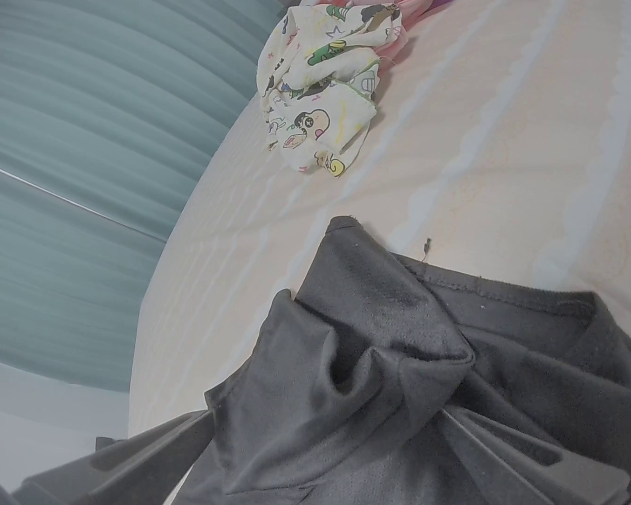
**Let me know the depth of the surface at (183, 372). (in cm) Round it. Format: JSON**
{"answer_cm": 30}

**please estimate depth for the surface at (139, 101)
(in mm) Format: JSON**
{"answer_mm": 1064}

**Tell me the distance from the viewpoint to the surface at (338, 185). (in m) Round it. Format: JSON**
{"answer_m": 0.21}

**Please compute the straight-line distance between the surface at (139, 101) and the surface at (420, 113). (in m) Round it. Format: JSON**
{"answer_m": 1.56}

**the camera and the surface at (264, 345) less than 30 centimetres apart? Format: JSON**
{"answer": true}

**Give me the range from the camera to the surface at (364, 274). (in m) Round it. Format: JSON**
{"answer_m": 0.14}

